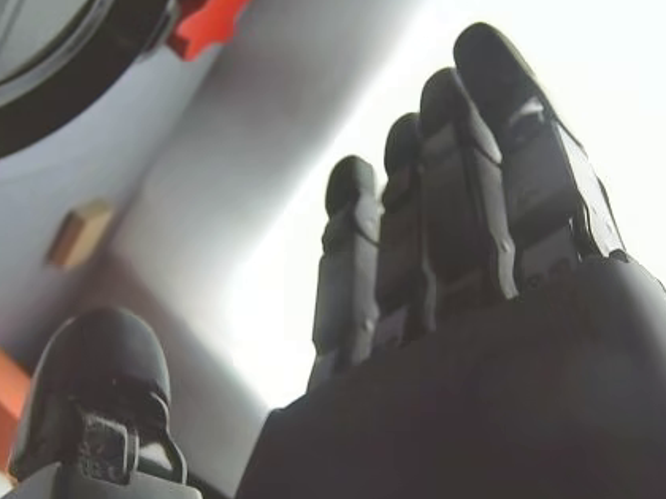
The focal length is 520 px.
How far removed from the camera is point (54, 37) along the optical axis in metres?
0.246

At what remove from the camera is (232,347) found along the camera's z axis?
513mm

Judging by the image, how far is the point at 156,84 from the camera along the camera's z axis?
0.349 m

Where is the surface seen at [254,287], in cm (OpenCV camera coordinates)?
(-7.0, 3.4, 47.4)

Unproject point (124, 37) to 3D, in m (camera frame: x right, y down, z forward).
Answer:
(-0.100, -0.103, 0.263)

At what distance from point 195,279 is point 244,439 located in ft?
0.642

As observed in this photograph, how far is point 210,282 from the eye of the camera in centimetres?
48.4

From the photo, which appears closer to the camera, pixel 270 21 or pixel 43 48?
pixel 43 48

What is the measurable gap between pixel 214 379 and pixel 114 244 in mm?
164

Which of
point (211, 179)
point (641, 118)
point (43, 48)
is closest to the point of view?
point (43, 48)

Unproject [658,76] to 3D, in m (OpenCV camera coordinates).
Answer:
(0.204, -0.108, 0.315)

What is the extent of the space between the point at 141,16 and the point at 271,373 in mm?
346

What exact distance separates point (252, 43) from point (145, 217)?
18.4 centimetres

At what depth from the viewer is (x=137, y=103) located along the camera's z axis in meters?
0.348

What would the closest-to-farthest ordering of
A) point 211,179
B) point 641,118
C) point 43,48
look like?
point 43,48 → point 641,118 → point 211,179

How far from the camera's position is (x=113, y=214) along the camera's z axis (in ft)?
1.478

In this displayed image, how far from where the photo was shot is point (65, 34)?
0.250 m

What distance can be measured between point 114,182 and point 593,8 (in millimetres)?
350

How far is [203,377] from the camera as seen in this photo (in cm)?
54.0

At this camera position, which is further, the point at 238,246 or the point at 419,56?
the point at 238,246

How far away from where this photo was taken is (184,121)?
41.8 cm

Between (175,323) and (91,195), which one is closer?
(91,195)
